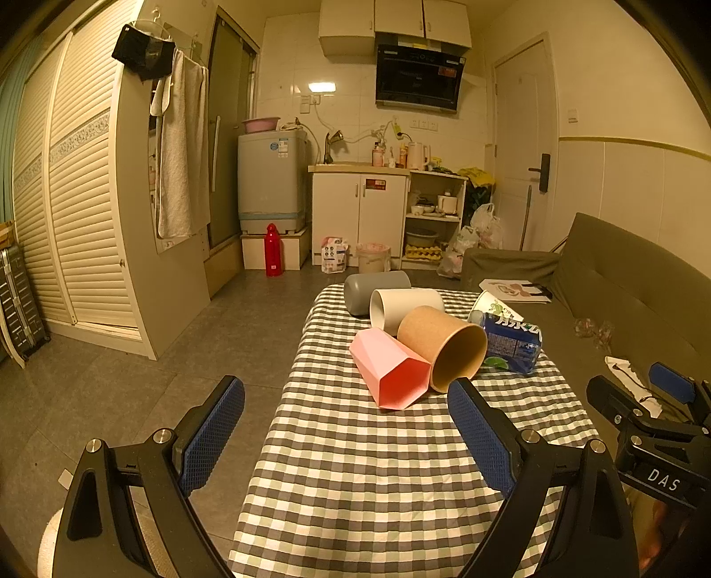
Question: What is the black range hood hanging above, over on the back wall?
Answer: It hangs above the kitchen counter.

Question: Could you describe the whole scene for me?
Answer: This is a compact living space with white louvred doors on the left, a kitchen counter and cabinets along the back wall, and a dark sofa on the right. In the foreground, a table with a checked cloth holds a group of cylinder-like containers and a blue package. Black gripper jaws with blue pads reach in from the bottom of the view.

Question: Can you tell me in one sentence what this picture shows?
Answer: It shows a small room with a kitchen area at the back, a sofa on the right, and a table in front with several containers lying on a checked cloth.

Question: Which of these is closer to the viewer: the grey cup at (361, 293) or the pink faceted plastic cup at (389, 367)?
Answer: pink faceted plastic cup

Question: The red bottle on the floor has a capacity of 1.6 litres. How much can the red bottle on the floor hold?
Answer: The red bottle can hold 1.6 litres.

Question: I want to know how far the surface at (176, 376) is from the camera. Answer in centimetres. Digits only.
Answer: 96.2

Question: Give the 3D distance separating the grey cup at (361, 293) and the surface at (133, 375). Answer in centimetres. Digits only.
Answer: 112.6

